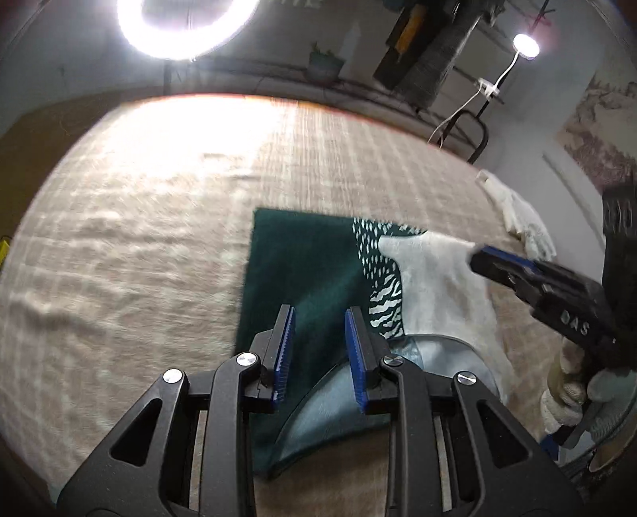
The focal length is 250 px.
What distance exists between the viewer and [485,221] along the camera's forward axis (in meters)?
0.360

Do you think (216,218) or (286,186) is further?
(286,186)

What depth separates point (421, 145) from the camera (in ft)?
1.486

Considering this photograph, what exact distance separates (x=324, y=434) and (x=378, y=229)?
0.188 m

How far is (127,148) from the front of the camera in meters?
0.245

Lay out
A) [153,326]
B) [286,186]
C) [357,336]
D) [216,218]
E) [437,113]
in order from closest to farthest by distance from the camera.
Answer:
[357,336], [153,326], [216,218], [286,186], [437,113]

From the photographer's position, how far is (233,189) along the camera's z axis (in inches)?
9.53

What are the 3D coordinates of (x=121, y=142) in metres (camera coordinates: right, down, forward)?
(-0.296, -0.164, 0.251)

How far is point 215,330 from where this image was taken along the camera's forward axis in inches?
6.43

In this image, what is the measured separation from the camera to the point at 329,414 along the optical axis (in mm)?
136

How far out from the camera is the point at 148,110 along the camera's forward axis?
1.011 ft

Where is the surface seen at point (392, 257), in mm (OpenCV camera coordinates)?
(69, 5, 221)

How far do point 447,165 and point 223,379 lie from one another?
0.527 m

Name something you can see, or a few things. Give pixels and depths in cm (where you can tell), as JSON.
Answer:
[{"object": "lamp", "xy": [525, 46]}, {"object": "folded garment", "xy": [310, 270], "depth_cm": 20.6}, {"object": "checked beige cover", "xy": [139, 246], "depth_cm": 18.1}]

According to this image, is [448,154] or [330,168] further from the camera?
[448,154]

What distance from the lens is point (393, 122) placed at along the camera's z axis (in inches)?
50.05

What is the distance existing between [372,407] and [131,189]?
11.63 inches

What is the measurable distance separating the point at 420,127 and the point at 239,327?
5.081 ft
